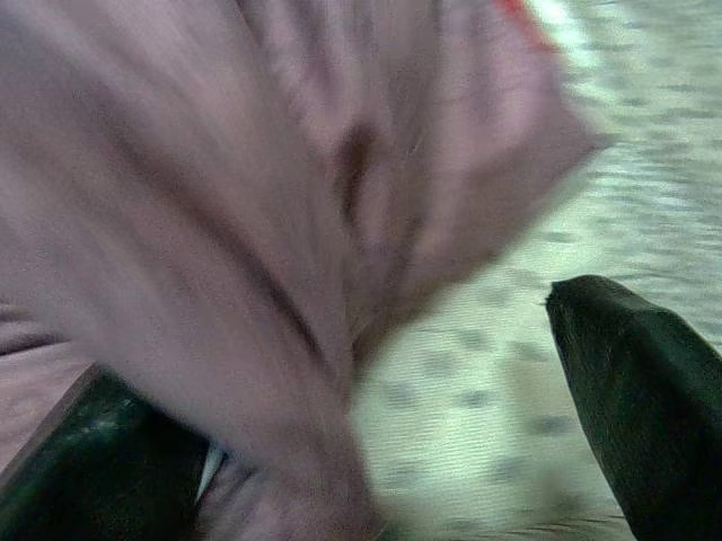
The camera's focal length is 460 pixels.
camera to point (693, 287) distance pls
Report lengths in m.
Around 0.14 m.
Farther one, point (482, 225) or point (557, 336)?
Point (482, 225).
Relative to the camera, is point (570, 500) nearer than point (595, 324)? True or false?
False.
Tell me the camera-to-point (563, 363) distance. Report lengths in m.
Around 0.10 m.
